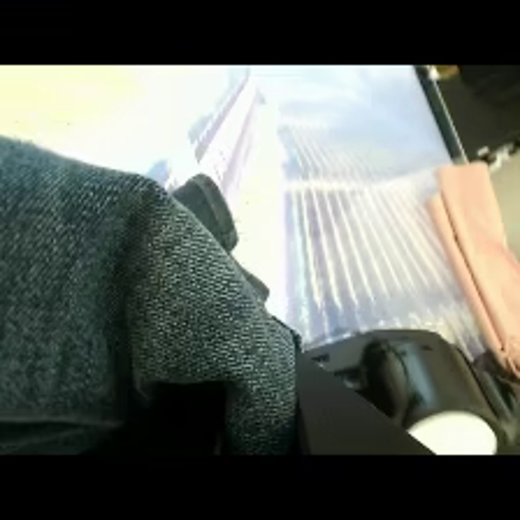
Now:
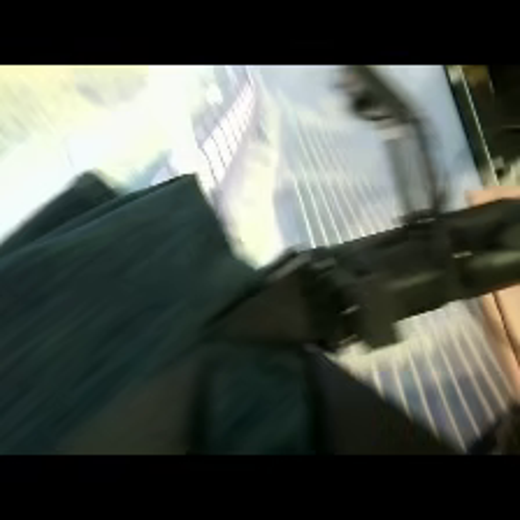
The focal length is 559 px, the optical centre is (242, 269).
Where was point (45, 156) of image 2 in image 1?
[72, 145]
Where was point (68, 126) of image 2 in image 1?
[88, 121]
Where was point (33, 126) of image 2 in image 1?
[62, 122]
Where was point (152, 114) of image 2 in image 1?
[153, 110]
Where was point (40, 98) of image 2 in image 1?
[66, 100]
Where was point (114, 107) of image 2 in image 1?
[123, 105]
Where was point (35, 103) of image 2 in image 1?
[62, 104]
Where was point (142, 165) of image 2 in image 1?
[148, 151]
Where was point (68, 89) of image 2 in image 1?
[86, 92]
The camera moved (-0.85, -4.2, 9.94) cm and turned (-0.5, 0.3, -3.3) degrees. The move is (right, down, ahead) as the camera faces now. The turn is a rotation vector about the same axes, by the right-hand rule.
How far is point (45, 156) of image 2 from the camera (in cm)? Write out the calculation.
Match in image 1: (72, 145)
Lens distortion: small
Without the rotation = (72, 145) rotated by (0.5, -0.3, 3.3) degrees = (76, 130)
Disparity in x = 76 - 45 = 31 px
Pixels from centre = 76 - 242 = -166 px
Depth = (focal length * move right - pixels from centre * move ahead) / disparity = (559 * (-0.85) - (-166) * 9.94) / 31 = (-475.15 - (-1650.04)) / 31 = 1174.89 / 31 = 37.9 cm
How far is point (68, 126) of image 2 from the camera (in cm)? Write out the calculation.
Match in image 1: (88, 121)
Lens distortion: small
Without the rotation = (88, 121) rotated by (0.5, -0.3, 3.3) degrees = (93, 107)
Disparity in x = 93 - 68 = 25 px
Pixels from centre = 93 - 242 = -149 px
Depth = (focal length * move right - pixels from centre * move ahead) / disparity = (559 * (-0.85) - (-149) * 9.94) / 25 = (-475.15 - (-1481.06)) / 25 = 1005.91 / 25 = 40.2 cm
